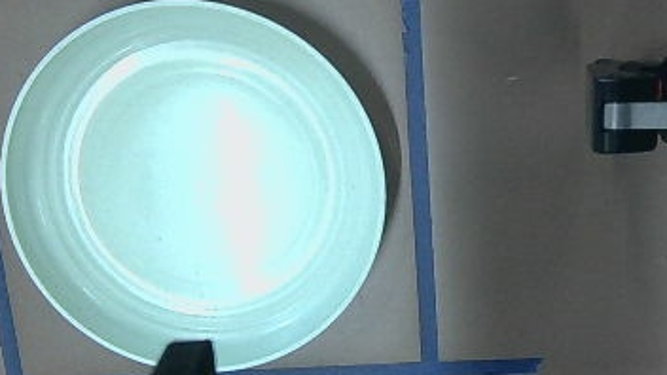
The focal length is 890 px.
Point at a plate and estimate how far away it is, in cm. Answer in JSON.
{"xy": [194, 173], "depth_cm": 46.8}
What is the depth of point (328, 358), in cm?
49.8
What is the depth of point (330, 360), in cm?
49.9
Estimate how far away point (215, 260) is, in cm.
47.9
